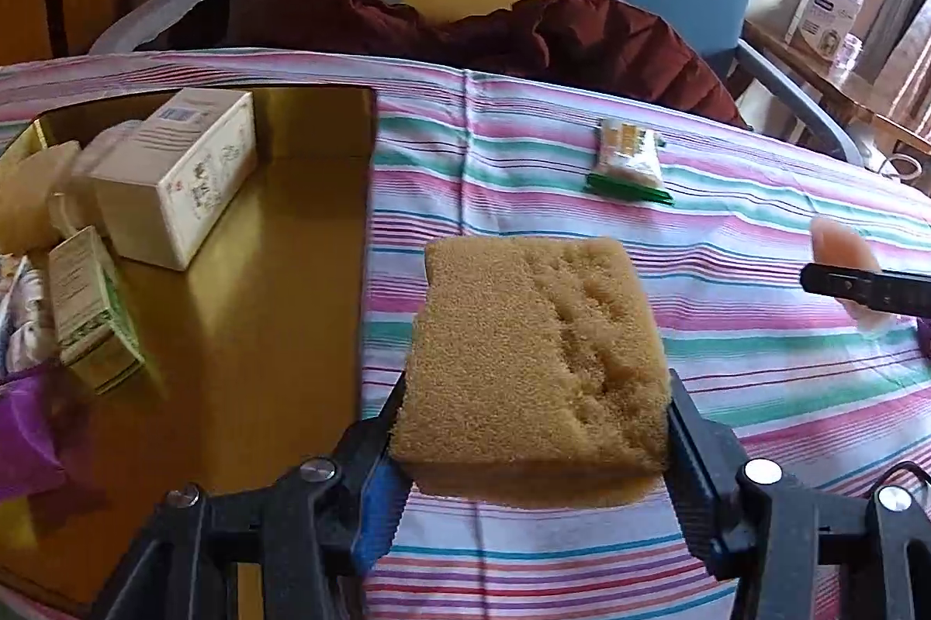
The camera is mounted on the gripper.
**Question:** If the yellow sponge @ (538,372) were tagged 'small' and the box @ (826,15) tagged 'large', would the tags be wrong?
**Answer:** No

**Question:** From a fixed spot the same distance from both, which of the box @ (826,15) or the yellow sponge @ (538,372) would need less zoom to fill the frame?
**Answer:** The box

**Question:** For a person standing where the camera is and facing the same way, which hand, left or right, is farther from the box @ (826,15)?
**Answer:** Left

